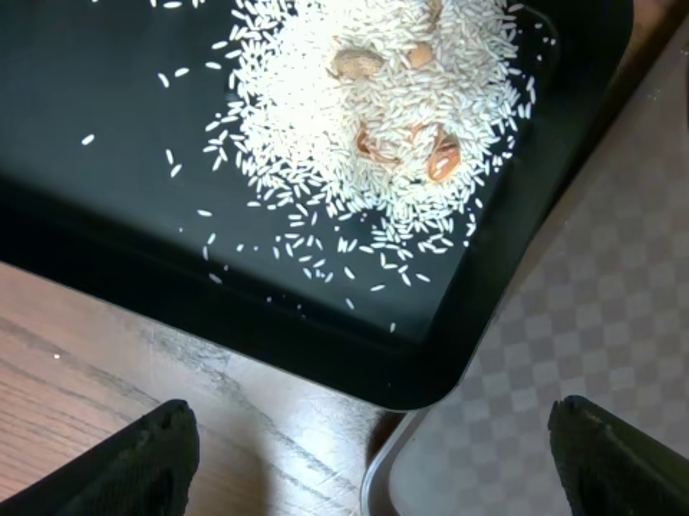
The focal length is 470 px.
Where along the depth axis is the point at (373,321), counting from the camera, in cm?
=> Somewhere near 22.3 centimetres.
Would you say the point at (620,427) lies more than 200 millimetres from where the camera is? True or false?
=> false
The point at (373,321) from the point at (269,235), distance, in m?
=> Approximately 0.064 metres.
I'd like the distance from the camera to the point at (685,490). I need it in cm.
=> It's roughly 5.5 centimetres from the lens.
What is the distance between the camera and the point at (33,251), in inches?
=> It's about 7.6 inches away.
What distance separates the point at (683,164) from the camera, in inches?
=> Close to 8.0 inches.
